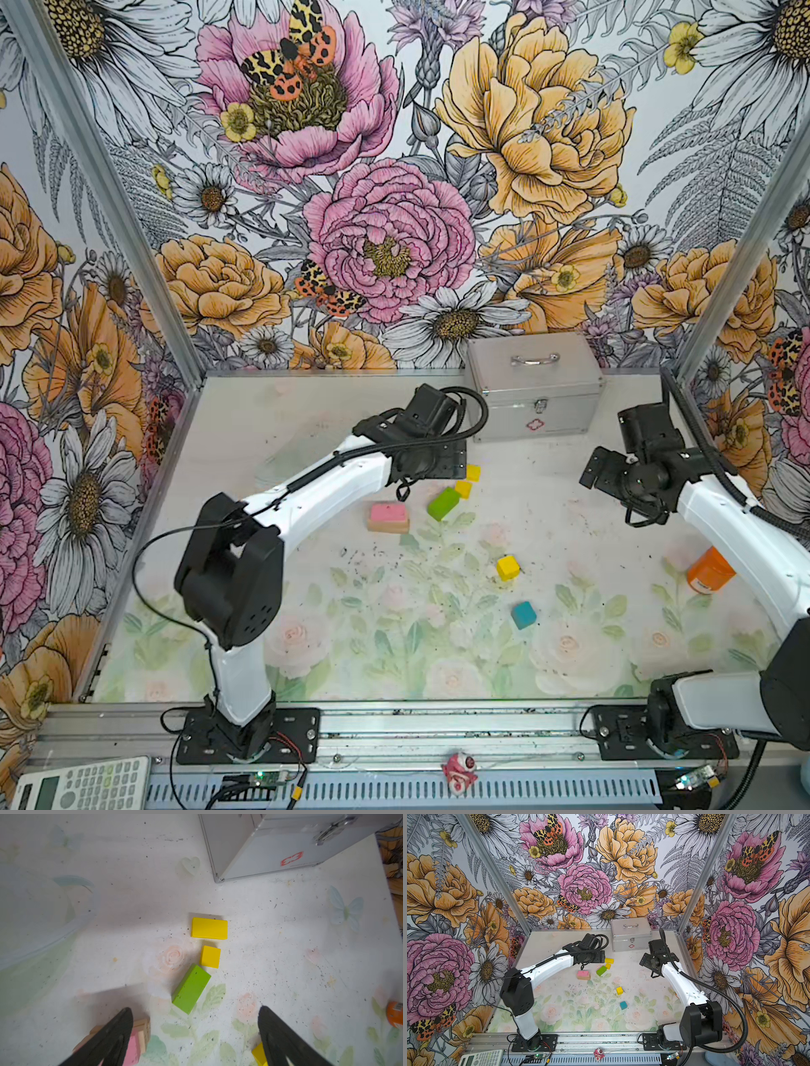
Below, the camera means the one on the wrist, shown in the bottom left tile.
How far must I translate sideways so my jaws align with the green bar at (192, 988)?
0.5 cm left or so.
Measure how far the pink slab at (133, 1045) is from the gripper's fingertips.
The gap is 11.1 cm.
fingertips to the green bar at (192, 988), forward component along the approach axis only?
Close to 8.8 cm.
